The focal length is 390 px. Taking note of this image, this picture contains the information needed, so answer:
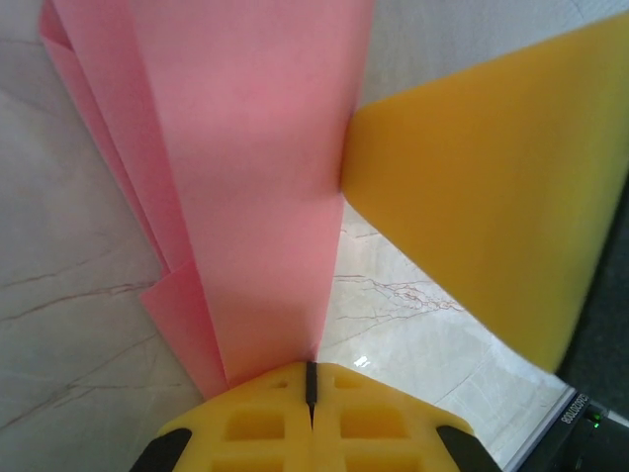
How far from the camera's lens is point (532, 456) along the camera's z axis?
0.25m

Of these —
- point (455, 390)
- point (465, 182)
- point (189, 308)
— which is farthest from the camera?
point (455, 390)

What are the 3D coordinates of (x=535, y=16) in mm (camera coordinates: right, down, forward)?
(74, -73, 130)

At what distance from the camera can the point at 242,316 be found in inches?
2.93

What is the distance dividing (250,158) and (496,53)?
0.10 m

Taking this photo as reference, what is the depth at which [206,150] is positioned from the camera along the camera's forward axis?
6.0cm

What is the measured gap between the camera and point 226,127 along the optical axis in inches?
2.36

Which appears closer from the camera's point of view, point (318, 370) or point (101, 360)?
point (101, 360)

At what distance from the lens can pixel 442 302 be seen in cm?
13.2

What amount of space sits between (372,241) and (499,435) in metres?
0.17

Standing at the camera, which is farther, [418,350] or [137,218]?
[418,350]

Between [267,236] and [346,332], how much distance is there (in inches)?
1.69

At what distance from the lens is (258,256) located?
0.07 m

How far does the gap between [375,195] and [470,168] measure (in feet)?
0.06

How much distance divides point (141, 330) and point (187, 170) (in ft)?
0.09

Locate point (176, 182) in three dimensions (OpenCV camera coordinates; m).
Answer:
(-0.021, -0.008, 0.060)

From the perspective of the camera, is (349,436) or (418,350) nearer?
(349,436)

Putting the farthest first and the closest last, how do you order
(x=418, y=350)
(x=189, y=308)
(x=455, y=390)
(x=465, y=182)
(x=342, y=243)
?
(x=455, y=390) → (x=418, y=350) → (x=342, y=243) → (x=189, y=308) → (x=465, y=182)

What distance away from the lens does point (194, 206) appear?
63mm

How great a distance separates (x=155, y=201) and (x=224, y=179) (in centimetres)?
1.1

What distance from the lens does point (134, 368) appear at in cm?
6.6

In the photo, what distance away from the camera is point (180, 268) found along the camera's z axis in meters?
0.07

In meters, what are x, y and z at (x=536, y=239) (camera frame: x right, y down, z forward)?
(0.022, 0.000, 0.039)
